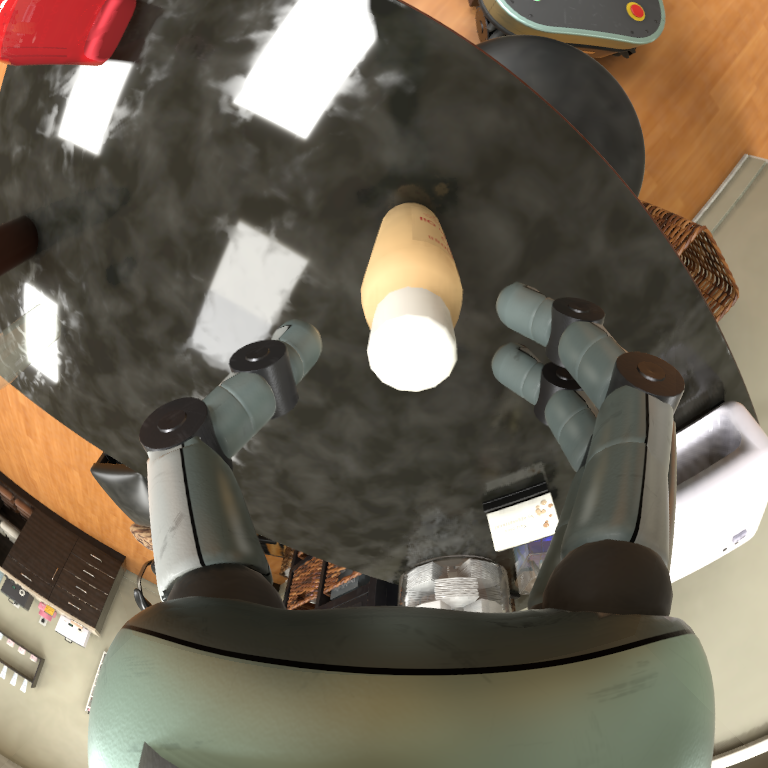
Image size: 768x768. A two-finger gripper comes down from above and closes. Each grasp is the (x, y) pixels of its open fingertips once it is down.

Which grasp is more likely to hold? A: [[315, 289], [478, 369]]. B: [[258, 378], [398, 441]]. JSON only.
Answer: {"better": "A", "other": "misses"}

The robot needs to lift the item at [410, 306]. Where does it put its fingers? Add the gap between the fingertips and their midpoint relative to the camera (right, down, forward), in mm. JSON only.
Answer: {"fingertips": [[344, 306], [479, 305]], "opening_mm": 52, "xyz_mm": [11, -30, 138]}

